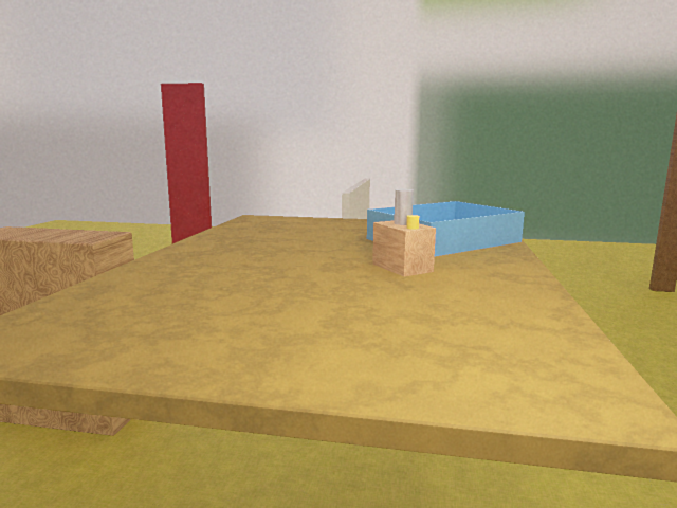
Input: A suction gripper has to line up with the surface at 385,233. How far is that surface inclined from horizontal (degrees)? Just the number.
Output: 90
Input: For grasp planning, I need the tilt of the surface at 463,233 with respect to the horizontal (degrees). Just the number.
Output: 90
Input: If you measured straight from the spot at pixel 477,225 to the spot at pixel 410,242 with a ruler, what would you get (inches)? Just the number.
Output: 10.5
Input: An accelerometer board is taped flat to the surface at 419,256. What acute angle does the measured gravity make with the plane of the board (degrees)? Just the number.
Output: 0
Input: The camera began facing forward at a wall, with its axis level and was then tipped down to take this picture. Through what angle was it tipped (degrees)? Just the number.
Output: 13
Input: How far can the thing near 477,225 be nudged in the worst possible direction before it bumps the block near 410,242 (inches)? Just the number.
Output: 2.5
